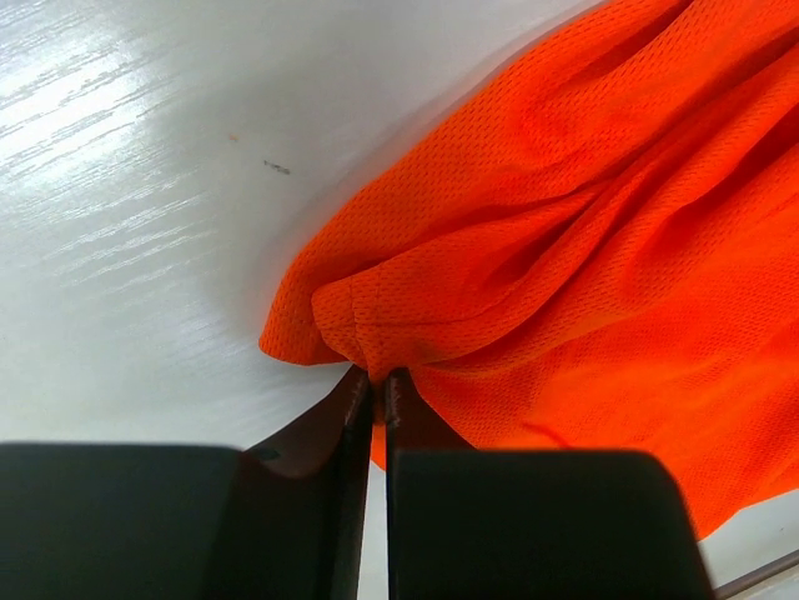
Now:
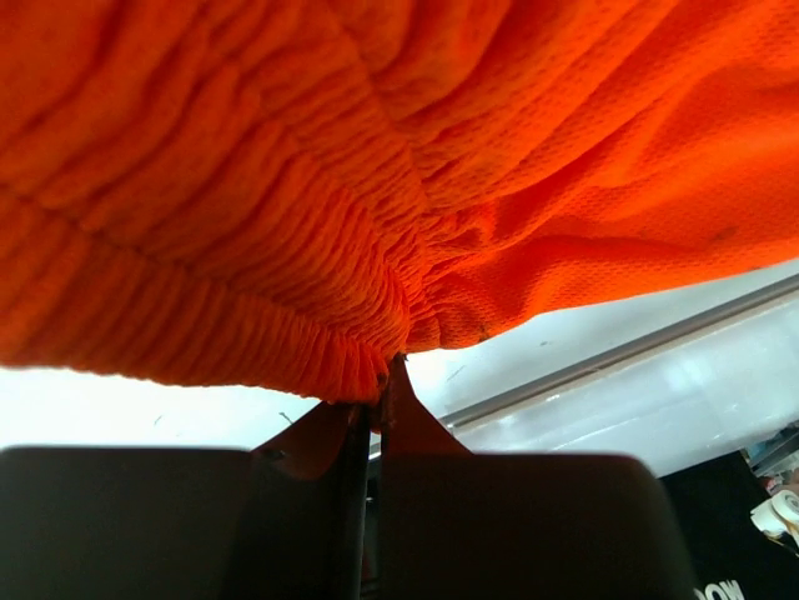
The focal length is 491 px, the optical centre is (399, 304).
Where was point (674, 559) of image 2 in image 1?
on the gripper
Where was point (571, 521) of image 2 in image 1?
on the gripper
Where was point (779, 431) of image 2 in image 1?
out of view
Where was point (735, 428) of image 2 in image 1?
out of view
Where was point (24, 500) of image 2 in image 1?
on the gripper
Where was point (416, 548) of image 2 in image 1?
on the gripper
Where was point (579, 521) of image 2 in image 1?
on the gripper
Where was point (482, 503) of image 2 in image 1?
on the gripper
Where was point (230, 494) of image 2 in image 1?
on the gripper
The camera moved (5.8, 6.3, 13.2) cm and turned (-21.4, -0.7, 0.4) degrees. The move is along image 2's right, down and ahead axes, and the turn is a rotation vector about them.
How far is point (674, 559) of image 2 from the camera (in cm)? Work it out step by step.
Same point in image 1: it moves with the camera, so can't triangulate
Depth ≈ 3.0 cm
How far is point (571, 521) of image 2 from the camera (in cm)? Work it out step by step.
Same point in image 1: it moves with the camera, so can't triangulate
Depth ≈ 3.1 cm
